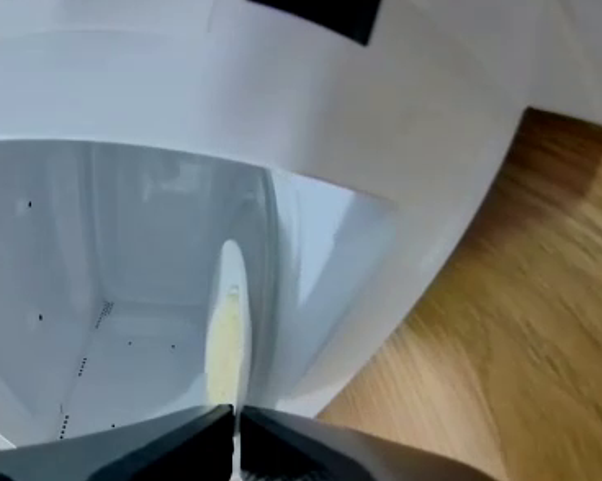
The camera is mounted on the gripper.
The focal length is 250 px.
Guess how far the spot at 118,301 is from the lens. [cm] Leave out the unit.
34.3
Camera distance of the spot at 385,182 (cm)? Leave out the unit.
8.1
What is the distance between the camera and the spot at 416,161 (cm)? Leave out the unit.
8.0
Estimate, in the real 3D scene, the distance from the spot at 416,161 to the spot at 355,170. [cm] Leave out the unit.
2.1
